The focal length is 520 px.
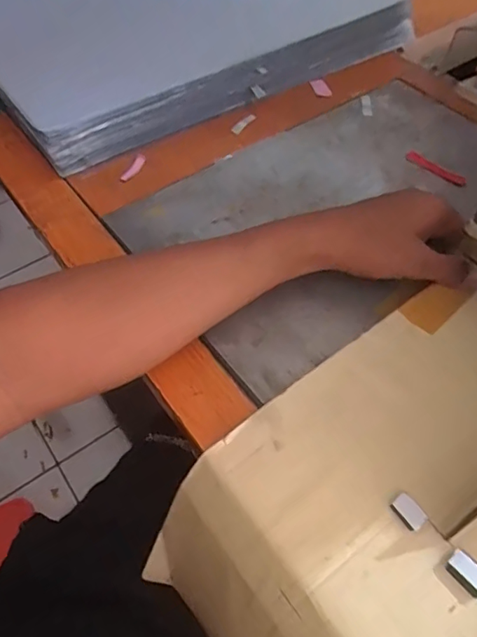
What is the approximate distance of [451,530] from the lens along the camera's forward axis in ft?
1.045

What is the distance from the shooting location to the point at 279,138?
54.7 centimetres

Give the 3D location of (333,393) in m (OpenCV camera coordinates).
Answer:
(0.066, 0.052, 0.368)

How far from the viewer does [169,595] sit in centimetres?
41.0

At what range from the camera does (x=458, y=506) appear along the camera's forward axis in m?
0.327

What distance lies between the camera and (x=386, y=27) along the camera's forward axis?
636mm

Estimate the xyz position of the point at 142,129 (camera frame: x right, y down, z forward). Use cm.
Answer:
(-9.8, -19.2, 52.1)

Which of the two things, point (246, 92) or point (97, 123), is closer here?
point (97, 123)

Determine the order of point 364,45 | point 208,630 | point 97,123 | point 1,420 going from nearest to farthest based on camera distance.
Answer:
1. point 1,420
2. point 208,630
3. point 97,123
4. point 364,45

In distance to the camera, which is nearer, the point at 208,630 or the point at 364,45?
the point at 208,630

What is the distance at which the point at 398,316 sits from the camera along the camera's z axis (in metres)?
0.409

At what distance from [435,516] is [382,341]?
126 mm

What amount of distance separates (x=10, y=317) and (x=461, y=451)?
11.91 inches

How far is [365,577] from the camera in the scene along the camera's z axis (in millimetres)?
306

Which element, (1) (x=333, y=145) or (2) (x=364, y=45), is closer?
(1) (x=333, y=145)

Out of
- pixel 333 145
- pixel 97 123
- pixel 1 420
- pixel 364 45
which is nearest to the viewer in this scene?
pixel 1 420

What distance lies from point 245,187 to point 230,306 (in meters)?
0.162

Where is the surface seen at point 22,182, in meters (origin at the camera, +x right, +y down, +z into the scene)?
(-0.218, -0.137, 0.509)

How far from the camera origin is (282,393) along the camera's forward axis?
369mm

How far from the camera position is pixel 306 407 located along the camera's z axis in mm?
362

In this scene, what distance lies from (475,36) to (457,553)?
0.551m

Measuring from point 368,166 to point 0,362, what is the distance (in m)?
0.389

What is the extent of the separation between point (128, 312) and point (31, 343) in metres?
0.066
